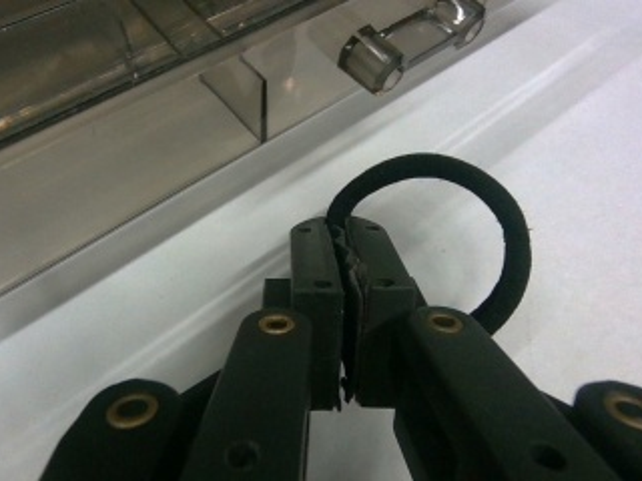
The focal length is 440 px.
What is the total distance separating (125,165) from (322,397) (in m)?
0.050

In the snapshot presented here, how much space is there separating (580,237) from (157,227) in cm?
12.0

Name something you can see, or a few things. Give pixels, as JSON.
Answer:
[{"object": "black hair tie", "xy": [510, 235]}]

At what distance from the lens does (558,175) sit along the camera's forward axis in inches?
5.46

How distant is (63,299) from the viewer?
0.107 meters

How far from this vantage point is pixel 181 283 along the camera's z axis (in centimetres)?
11.2

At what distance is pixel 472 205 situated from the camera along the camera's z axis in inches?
5.14

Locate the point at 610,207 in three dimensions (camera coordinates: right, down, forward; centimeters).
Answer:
(8.5, -1.0, 13.4)

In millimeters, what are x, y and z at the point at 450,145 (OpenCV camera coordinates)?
(41, -30, 142)

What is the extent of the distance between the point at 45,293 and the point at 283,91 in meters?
0.080

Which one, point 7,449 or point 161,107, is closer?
point 161,107

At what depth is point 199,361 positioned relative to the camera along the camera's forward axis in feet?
0.335

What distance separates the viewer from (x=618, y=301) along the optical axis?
11.9 cm

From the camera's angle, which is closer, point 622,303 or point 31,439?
point 31,439

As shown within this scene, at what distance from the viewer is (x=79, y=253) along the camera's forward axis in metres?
0.114

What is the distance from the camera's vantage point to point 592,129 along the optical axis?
149 millimetres

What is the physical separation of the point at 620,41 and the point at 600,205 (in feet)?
0.275

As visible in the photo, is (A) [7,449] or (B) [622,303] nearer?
(A) [7,449]
